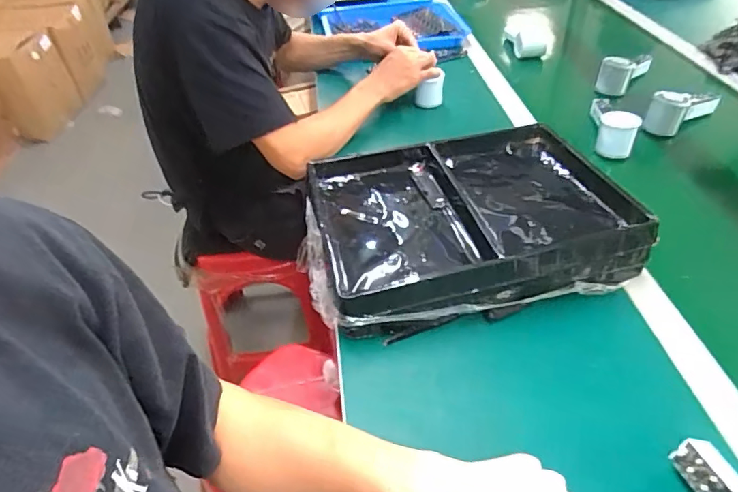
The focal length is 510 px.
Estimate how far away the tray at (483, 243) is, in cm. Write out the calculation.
Edge pixels: (309, 263), (641, 206)
Real size ≈ 44.6 cm
Apparent size = √((641 - 309)² + (263 - 206)²) = 337 px
Distance from the camera = focal length × real size / apparent size = 510 × 44.6 / 337 = 67.5 cm
